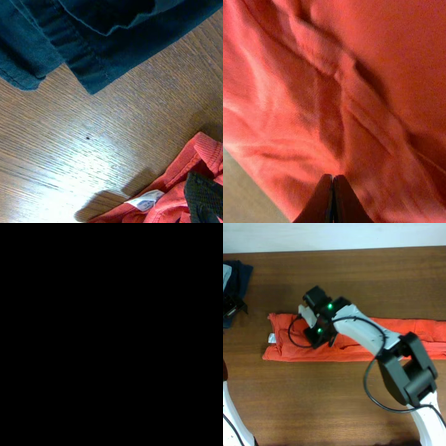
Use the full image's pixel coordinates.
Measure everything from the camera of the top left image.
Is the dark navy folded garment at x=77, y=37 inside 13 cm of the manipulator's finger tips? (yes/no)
yes
